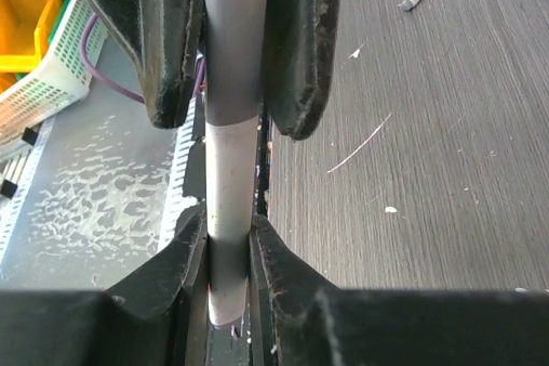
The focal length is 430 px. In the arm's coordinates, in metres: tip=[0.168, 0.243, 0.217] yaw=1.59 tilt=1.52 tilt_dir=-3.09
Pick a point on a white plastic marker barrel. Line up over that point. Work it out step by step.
White plastic marker barrel: pixel (230, 172)
Going straight down, the gripper lands at: (385, 350)
Gap right in the picture ≈ 0.024 m (as if seen from straight overhead; perspective puts the point's pixel left of the landing spot)
Gap up in the picture ≈ -0.011 m (as if seen from straight overhead; perspective puts the point's pixel above the landing spot)
Picture right, in the arm's axes = (cos(yaw), sin(yaw)) = (cos(1.59), sin(1.59)) = (-0.019, 1.000)
Picture up, in the arm's axes = (-sin(yaw), cos(yaw)) = (-1.000, -0.019)
Move = gap right × picture right + gap up × picture up = 0.024 × (-0.019, 1.000) + (-0.011) × (-1.000, -0.019) = (0.011, 0.024) m
Target = tip + move = (0.168, 0.243) + (0.011, 0.024) = (0.179, 0.267) m
Distance to move = √(0.011² + 0.024²) = 0.026 m
Already lined up (within 0.02 m)? 0.026 ≥ 0.02, so no
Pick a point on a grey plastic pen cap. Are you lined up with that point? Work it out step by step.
Grey plastic pen cap: pixel (236, 26)
Going straight down, the gripper lands at: (385, 350)
Gap right in the picture ≈ 0.043 m (as if seen from straight overhead; perspective puts the point's pixel left of the landing spot)
Gap up in the picture ≈ -0.003 m
Picture right, in the arm's axes = (cos(yaw), sin(yaw)) = (cos(1.59), sin(1.59)) = (-0.019, 1.000)
Picture up, in the arm's axes = (-sin(yaw), cos(yaw)) = (-1.000, -0.019)
Move = gap right × picture right + gap up × picture up = 0.043 × (-0.019, 1.000) + (-0.003) × (-1.000, -0.019) = (0.002, 0.043) m
Target = tip + move = (0.168, 0.243) + (0.002, 0.043) = (0.170, 0.286) m
Distance to move = √(0.002² + 0.043²) = 0.043 m
Lined up (within 0.02 m)? 0.043 ≥ 0.02, so no
